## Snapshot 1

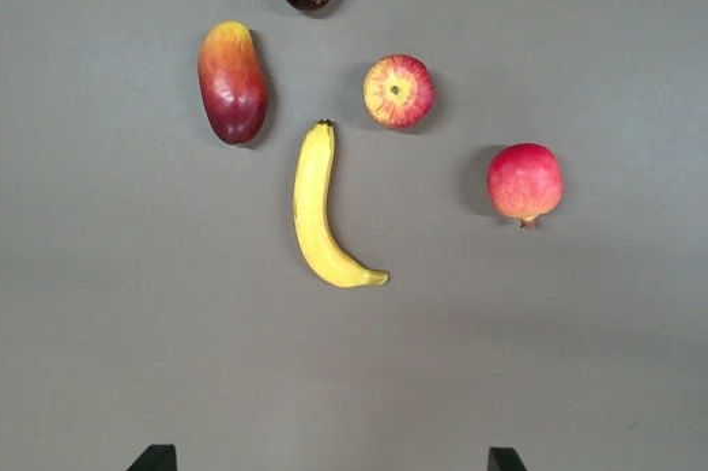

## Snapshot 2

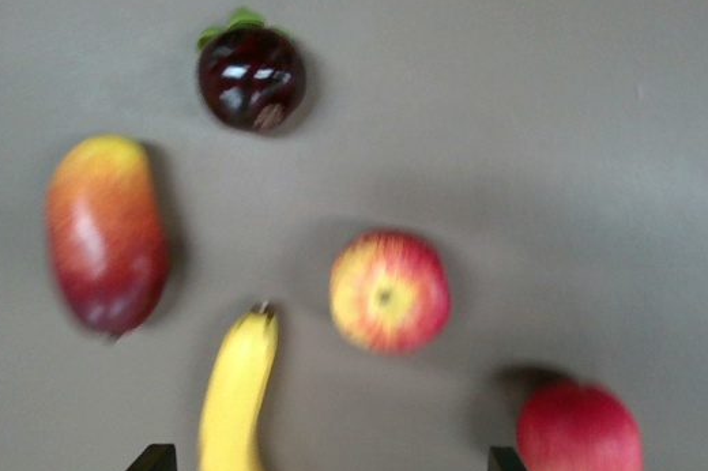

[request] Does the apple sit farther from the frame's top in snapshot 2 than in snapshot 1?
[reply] yes
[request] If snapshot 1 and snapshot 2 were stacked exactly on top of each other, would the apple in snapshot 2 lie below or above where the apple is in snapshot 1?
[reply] below
